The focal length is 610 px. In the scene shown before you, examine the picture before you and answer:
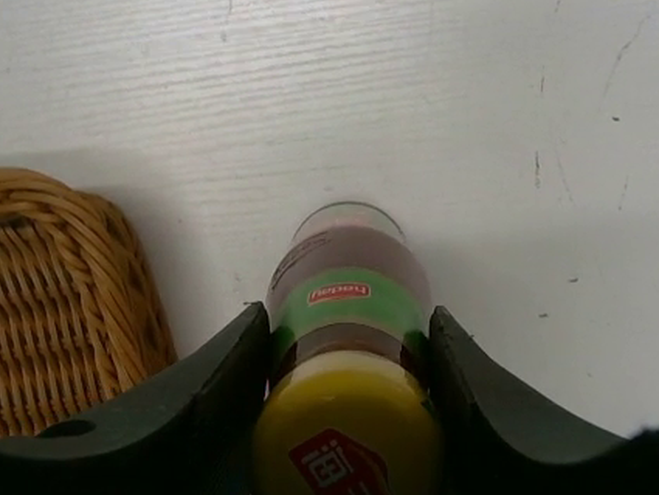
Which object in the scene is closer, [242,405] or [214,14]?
[242,405]

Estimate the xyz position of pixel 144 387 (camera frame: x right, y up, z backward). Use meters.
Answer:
(-0.029, -0.022, -0.097)

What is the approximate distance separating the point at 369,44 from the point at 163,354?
165mm

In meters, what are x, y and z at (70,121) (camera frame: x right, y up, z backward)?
(-0.113, 0.055, -0.275)

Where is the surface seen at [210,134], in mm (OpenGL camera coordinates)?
(-53, 50, -275)

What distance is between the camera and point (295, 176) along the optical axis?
277 mm

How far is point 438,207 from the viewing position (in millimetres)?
278

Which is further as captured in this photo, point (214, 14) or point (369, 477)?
point (214, 14)

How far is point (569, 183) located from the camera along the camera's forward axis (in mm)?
275

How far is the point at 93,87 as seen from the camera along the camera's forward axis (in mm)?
272

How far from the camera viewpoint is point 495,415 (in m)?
0.082

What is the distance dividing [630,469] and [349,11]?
10.05 inches

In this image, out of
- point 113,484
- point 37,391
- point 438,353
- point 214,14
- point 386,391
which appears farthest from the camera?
point 37,391

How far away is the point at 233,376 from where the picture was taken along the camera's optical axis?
11.2 centimetres

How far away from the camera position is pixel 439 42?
0.267 metres

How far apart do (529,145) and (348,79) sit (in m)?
0.088

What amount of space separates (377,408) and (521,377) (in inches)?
8.39

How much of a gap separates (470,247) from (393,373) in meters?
0.187

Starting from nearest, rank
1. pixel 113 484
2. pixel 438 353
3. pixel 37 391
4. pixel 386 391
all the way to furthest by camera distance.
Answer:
pixel 113 484 < pixel 386 391 < pixel 438 353 < pixel 37 391

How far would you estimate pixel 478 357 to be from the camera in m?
0.109

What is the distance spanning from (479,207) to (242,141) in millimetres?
112

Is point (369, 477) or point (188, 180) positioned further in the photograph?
point (188, 180)

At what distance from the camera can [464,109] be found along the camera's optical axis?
0.889 feet
